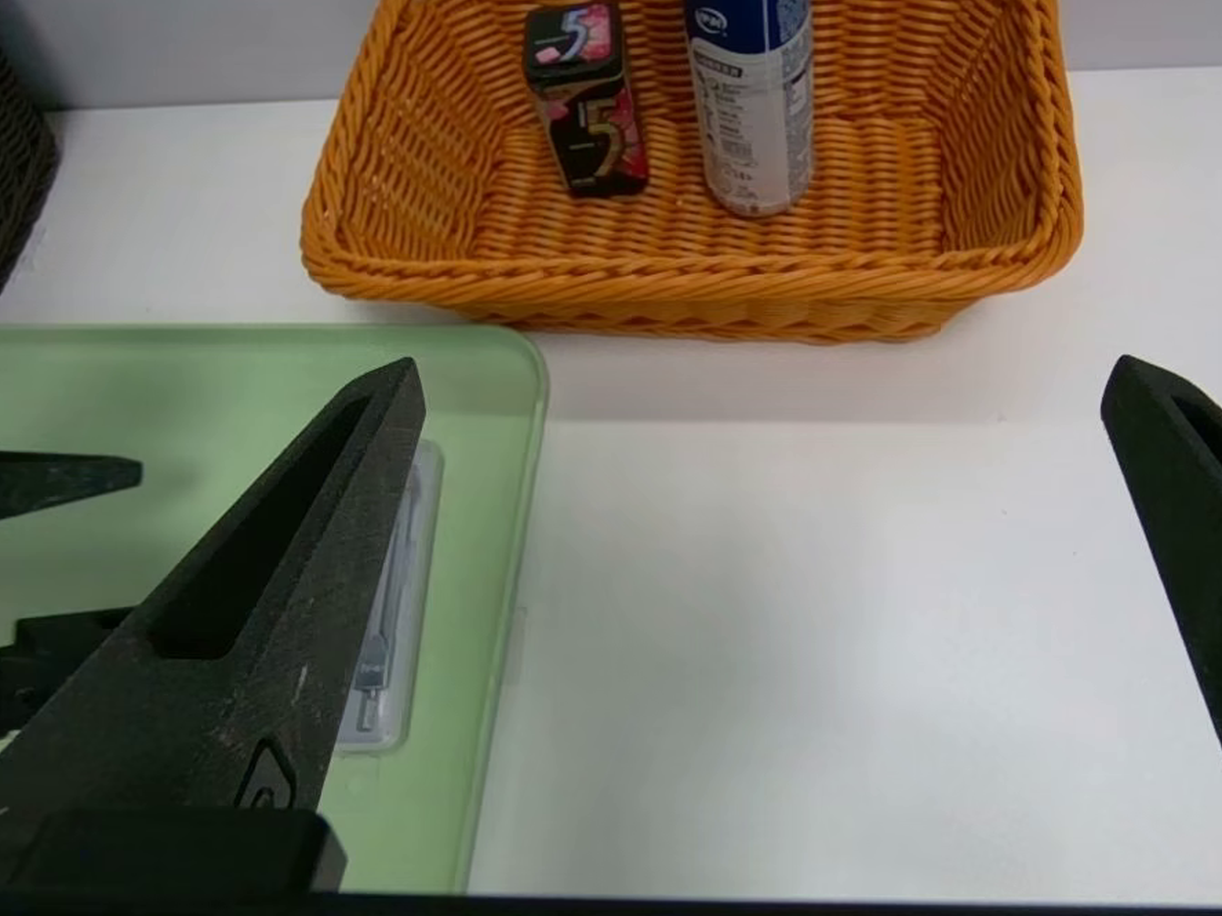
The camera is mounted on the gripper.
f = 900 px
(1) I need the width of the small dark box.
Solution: Around 4.0cm.
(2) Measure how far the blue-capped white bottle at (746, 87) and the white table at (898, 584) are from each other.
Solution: Around 20.1cm.
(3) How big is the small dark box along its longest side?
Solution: Around 8.7cm.
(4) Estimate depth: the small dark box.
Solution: Around 38.2cm.
